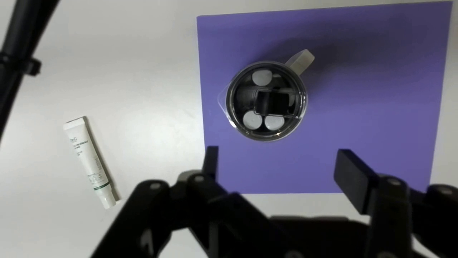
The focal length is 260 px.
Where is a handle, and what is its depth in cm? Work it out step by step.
Location: (301, 62)
Endpoints: (292, 69), (309, 51)
Size in the image = sqrt((309 - 292)**2 + (69 - 51)**2) = 25 px
Physical size ~ 2.8 cm
Depth = focal length * physical size / size in the image = 260 * 2.8 / 25 = 29.1 cm
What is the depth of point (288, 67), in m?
0.262
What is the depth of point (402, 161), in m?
0.380
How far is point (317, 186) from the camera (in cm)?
39.6
